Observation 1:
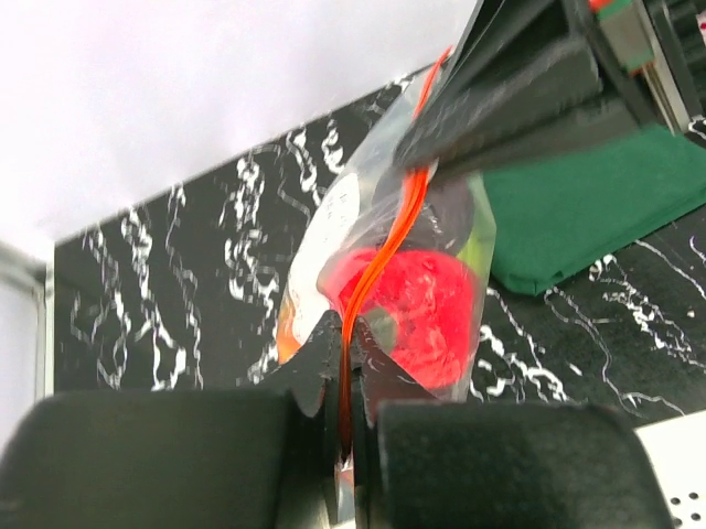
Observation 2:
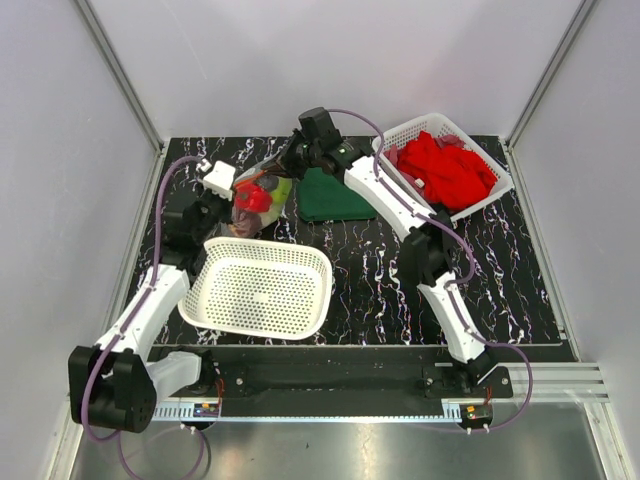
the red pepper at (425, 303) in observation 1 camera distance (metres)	0.190
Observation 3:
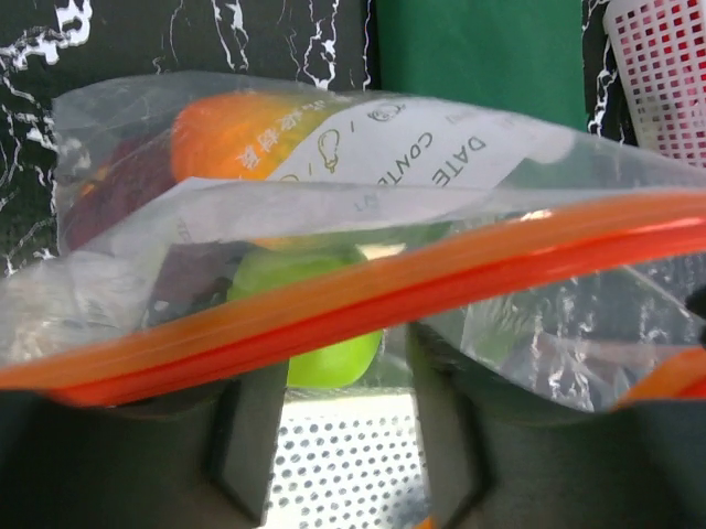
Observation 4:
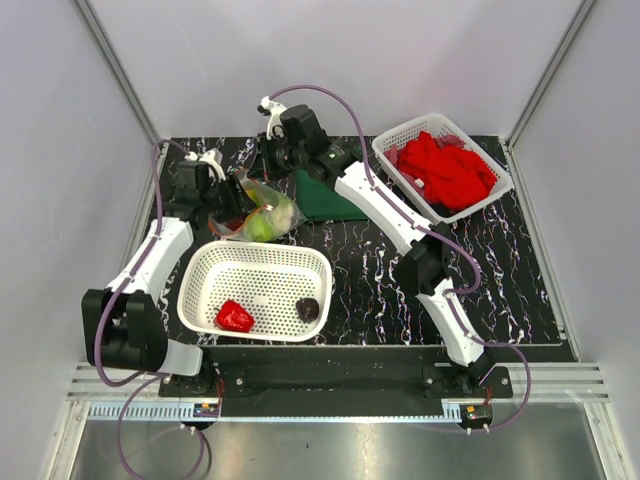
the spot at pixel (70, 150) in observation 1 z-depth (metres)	0.472
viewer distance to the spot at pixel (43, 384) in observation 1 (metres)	0.451
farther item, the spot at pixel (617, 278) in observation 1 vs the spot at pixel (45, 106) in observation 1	spot at pixel (45, 106) in observation 1
